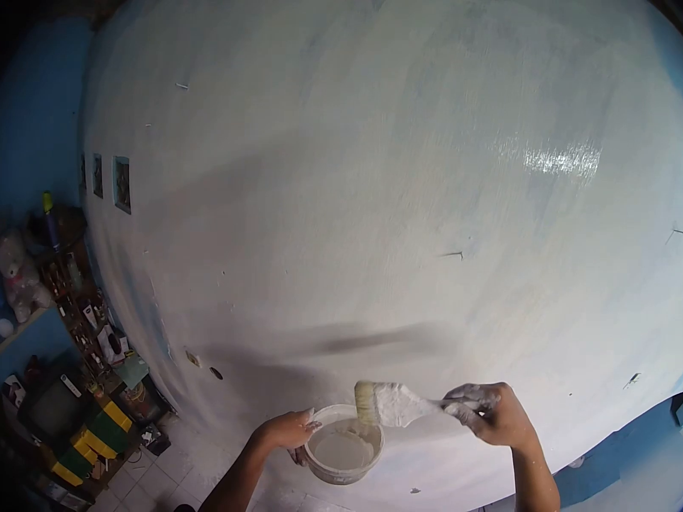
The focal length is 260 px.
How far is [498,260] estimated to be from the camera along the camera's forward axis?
13.78 inches

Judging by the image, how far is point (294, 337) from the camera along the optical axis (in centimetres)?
57.8

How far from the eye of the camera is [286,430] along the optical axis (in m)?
0.33

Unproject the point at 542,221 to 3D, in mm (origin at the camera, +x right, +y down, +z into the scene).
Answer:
(291, -54, 299)

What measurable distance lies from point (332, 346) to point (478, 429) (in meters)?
0.37

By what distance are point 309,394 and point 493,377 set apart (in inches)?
18.96

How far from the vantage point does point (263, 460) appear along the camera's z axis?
0.972ft

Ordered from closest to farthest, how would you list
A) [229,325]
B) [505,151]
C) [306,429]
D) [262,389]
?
1. [505,151]
2. [306,429]
3. [229,325]
4. [262,389]

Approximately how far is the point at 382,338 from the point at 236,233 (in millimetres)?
365

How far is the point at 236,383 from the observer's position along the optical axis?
805 millimetres

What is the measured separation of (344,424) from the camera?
49.9 centimetres

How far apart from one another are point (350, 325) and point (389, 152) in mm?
325

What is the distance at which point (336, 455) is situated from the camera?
46.1 cm

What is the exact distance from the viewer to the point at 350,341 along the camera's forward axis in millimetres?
519

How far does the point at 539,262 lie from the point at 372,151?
1.014 ft

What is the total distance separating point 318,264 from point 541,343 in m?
0.45

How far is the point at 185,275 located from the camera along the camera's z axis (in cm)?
66.0

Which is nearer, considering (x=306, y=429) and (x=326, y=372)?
(x=306, y=429)

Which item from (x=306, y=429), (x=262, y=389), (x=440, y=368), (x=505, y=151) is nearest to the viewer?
(x=505, y=151)

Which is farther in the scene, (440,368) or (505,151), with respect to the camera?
(440,368)

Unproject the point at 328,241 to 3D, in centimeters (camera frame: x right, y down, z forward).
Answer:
(-2.3, -2.4, 44.7)

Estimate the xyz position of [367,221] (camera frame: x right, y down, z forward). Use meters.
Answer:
(0.040, -0.054, 0.406)
